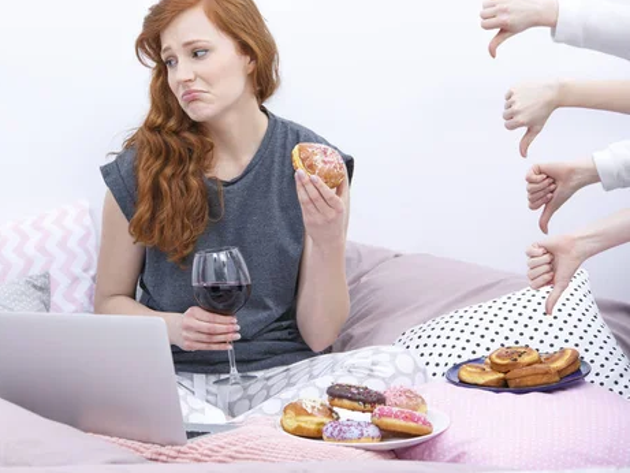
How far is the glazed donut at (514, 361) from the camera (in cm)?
225.6
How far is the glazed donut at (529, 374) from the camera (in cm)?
223.0
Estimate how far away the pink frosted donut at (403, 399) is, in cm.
193.0
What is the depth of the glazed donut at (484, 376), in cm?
226.8
